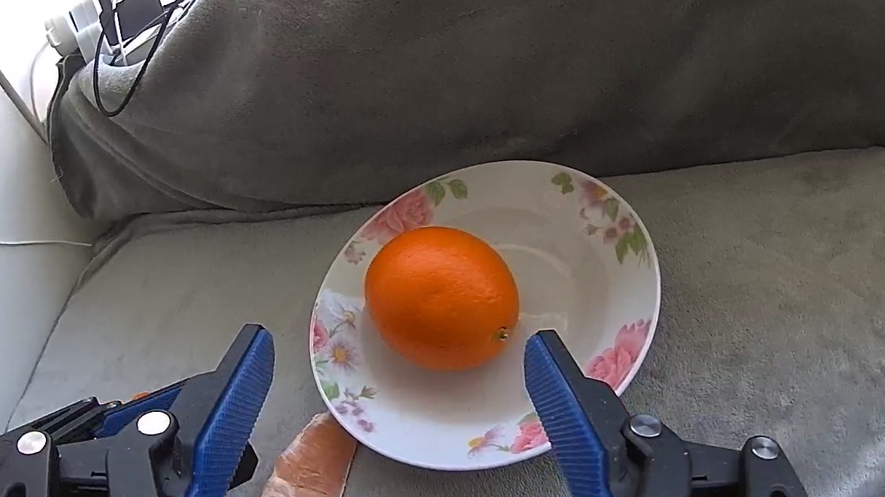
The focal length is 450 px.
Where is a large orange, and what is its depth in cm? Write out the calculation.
Position in the image: (438, 289)
Edges: (373, 259), (509, 335)
Size in the image = √((509 − 373)² + (335 − 259)²) = 156 px
Real size ≈ 7.0 cm
Distance from the camera = focal length × real size / size in the image = 450 × 7.0 / 156 = 20.2 cm
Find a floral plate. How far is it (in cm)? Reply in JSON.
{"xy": [580, 254], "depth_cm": 21.6}
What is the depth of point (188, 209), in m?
0.440
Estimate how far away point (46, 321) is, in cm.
43.2
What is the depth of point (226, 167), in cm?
34.5
